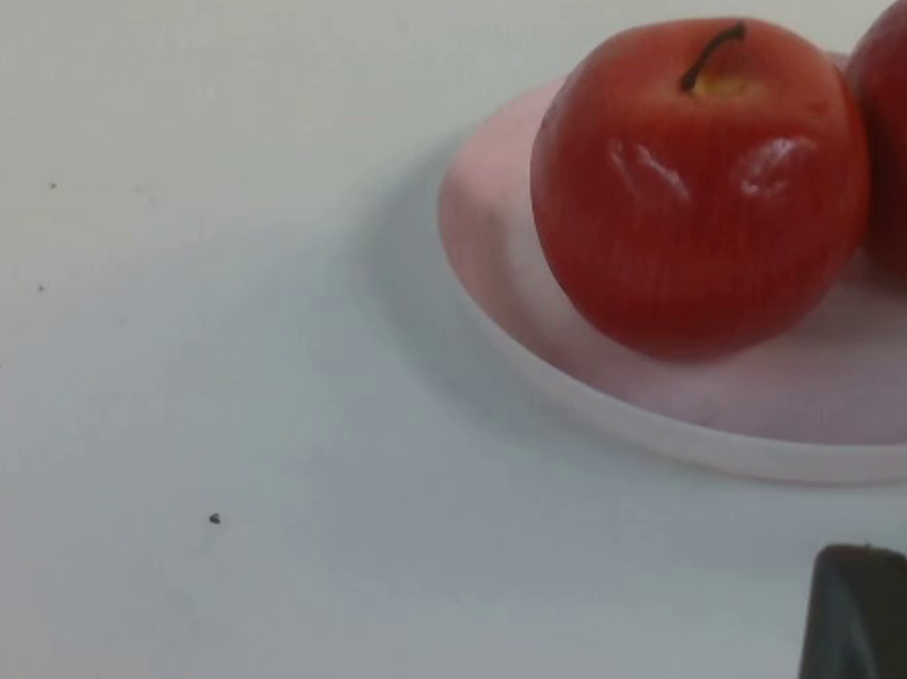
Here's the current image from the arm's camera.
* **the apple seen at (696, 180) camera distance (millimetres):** 264
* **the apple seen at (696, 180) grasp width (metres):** 0.08
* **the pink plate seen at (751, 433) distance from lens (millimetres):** 295
